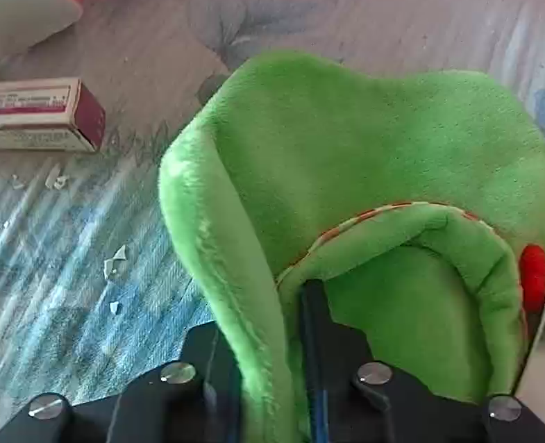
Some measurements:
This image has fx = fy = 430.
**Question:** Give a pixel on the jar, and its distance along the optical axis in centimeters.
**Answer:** There isn't a jar in this view.

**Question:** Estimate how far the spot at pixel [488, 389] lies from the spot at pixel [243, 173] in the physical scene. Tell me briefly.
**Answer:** Roughly 11.0 centimeters.

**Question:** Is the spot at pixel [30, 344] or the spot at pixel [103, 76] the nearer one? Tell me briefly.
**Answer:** The spot at pixel [30, 344], it seems.

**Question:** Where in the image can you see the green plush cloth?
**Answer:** [377, 144]

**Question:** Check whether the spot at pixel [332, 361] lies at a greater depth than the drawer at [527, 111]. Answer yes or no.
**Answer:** No drawer in view, so I can't say.

